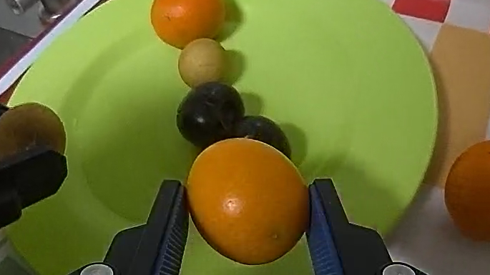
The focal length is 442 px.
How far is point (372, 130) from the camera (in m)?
0.178
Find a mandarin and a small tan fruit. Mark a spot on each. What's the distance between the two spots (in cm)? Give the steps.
Mandarin: pixel (187, 12), depth ≈ 23.2 cm
Small tan fruit: pixel (203, 61), depth ≈ 21.1 cm
Difference across the image ≈ 2.9 cm
Depth difference = 23.2 − 21.1 = 2.1 cm
Straight-line distance = √(difference across the image² + depth difference²) = √(2.9² + 2.1²) = 3.6 cm
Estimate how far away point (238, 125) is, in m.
0.182
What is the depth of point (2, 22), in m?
0.366
